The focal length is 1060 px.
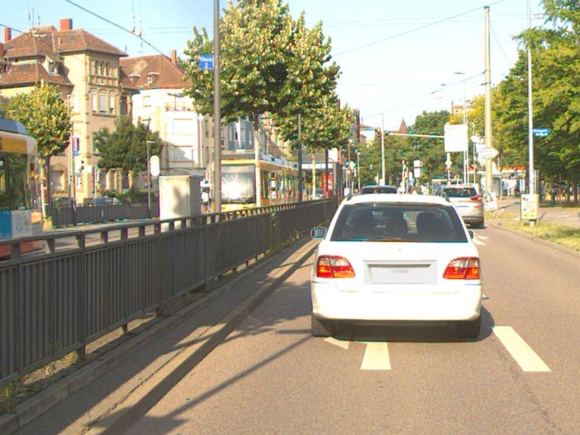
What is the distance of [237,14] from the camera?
2446cm

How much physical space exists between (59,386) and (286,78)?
18170 millimetres

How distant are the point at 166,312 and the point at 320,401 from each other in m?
3.67

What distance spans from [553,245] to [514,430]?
20.8 meters

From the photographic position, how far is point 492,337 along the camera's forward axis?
11086 mm

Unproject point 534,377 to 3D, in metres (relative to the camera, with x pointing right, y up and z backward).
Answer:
(2.06, -1.29, -8.85)

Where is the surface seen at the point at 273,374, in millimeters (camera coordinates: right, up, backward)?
(-137, -1295, -9320)

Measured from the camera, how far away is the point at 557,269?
1983 centimetres

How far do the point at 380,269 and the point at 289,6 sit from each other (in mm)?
16036

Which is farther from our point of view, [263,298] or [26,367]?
[263,298]

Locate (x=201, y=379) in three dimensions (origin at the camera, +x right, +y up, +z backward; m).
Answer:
(-0.74, -1.29, -9.09)

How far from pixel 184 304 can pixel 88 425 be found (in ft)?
18.6

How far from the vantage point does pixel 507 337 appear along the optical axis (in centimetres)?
1100

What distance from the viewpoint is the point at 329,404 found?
7923 millimetres

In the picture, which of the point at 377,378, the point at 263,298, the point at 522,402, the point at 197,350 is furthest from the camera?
the point at 263,298

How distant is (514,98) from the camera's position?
7257cm

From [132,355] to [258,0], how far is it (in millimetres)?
17305

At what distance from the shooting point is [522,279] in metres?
17.9

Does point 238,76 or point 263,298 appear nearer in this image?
point 263,298

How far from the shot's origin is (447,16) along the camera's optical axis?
2957 cm

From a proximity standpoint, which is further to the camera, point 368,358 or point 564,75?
point 564,75

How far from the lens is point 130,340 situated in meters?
9.55

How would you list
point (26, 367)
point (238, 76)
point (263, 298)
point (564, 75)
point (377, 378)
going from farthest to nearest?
1. point (564, 75)
2. point (238, 76)
3. point (263, 298)
4. point (377, 378)
5. point (26, 367)
